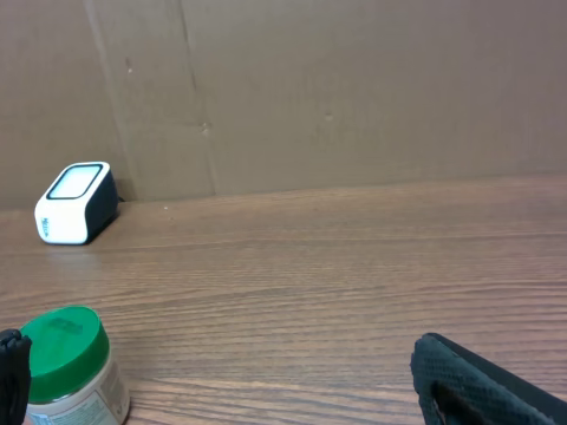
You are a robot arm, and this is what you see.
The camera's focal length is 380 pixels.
Q1. What direction, left or right, puts the gripper in line with the jar at pixel column 77, row 390?
A1. Left

Q2. How deep is the jar at pixel column 77, row 390 relative to the fingertips, in the gripper's pointing direction in centimeters? A rough figure will do.
A2. 10 centimetres

